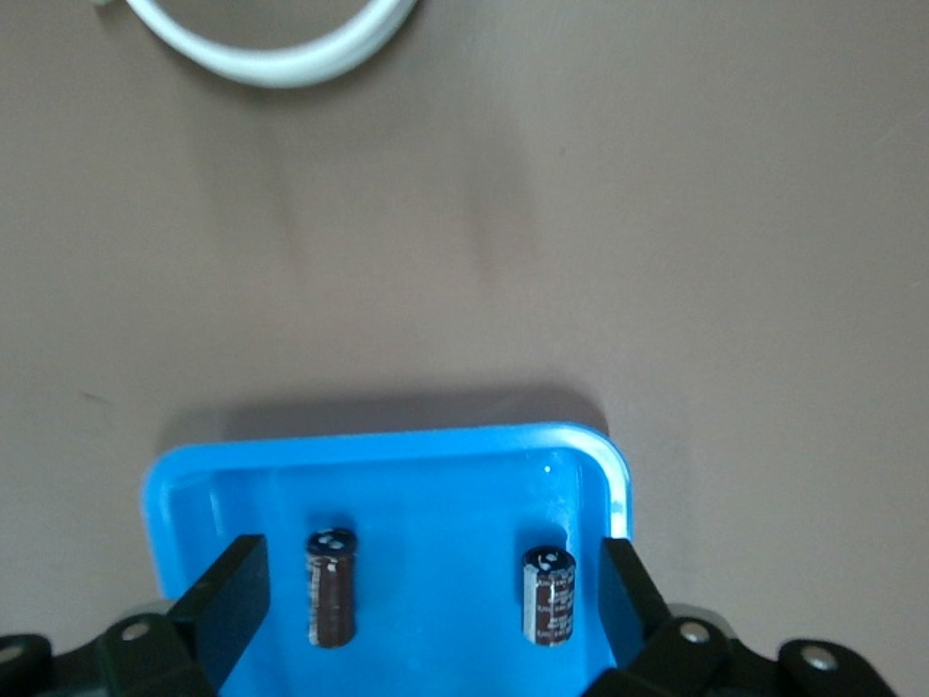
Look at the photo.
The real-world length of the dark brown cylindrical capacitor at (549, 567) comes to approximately 5.2 centimetres.
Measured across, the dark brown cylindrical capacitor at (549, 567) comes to 2.7 centimetres.
